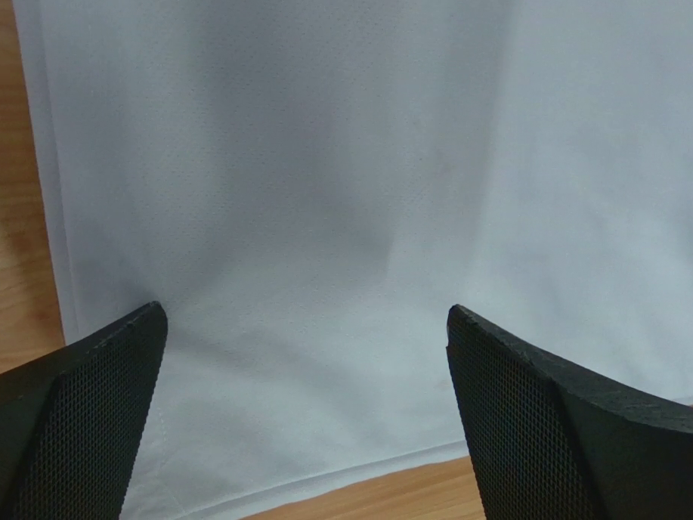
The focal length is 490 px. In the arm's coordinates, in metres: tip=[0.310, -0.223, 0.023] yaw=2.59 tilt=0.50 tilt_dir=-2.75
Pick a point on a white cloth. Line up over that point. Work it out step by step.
White cloth: pixel (351, 152)
Spot straight below the gripper: (290, 289)
Error right in the image ≈ 0.019 m
Error up in the image ≈ 0.044 m
Image right, in the arm's axes = (cos(yaw), sin(yaw)) = (cos(2.59), sin(2.59)) = (-0.852, 0.524)
Image up, in the arm's axes = (-sin(yaw), cos(yaw)) = (-0.524, -0.852)
Move = error right · image right + error up · image up = 0.019 · (-0.852, 0.524) + 0.044 · (-0.524, -0.852) = (-0.039, -0.028) m
Target = tip + move = (0.310, -0.223) + (-0.039, -0.028) = (0.271, -0.251) m
Length of the move = √((-0.039)² + (-0.028)²) = 0.048 m
Lined up already (within 0.02 m)? 0.048 ≥ 0.02, so no
